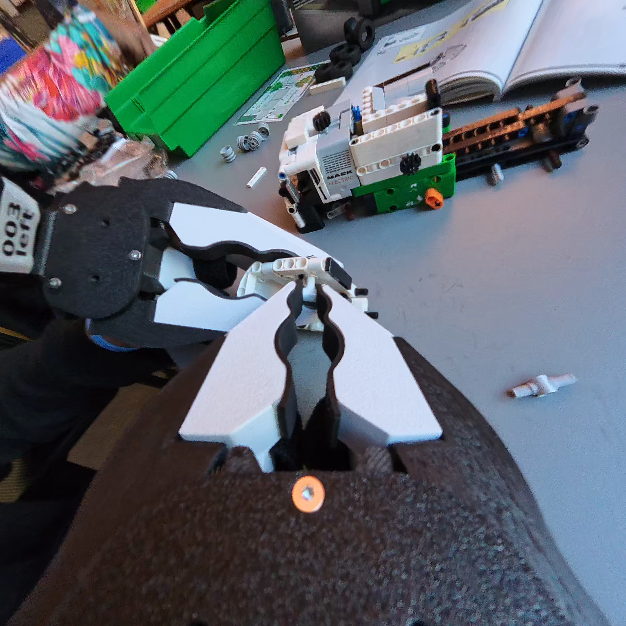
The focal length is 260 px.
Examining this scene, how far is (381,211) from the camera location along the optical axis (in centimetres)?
21.6

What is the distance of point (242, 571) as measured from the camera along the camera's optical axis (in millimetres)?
41

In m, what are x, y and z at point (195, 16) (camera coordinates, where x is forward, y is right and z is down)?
(3.949, -1.762, -4.458)

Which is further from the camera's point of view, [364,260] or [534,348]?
[364,260]

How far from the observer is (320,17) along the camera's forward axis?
0.41m

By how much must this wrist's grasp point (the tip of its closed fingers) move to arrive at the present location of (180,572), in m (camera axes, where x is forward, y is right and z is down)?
(-0.112, -0.020, 0.055)

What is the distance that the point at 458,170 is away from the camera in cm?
19.9

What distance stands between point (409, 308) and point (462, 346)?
0.127ft

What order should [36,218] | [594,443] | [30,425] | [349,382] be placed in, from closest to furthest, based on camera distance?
[349,382] < [594,443] < [36,218] < [30,425]

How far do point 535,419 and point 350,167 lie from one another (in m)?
0.18

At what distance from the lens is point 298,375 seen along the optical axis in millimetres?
181

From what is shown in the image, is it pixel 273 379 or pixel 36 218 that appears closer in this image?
pixel 273 379

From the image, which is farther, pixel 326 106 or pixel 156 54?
pixel 156 54

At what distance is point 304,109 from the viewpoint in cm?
37.0

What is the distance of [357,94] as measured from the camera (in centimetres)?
31.7

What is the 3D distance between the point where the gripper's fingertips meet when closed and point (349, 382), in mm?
84

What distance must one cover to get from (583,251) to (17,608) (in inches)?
17.24

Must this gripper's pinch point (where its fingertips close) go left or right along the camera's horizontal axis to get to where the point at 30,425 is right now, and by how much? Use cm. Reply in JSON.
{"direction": "left", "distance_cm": 26.4}

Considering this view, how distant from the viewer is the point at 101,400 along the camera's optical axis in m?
0.28

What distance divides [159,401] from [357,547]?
59 millimetres

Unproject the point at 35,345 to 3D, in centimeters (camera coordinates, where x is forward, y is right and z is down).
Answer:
(22.3, -23.5, 2.7)

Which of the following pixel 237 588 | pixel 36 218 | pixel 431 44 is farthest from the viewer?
pixel 431 44

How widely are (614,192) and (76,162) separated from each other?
119.2 cm

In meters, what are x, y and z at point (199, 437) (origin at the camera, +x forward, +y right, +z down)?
(0.064, -0.028, 0.030)

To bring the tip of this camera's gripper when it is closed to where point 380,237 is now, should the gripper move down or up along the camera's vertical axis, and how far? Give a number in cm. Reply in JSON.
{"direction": "up", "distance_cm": 4.5}

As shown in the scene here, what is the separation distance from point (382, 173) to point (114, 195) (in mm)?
167

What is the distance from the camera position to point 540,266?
153 millimetres
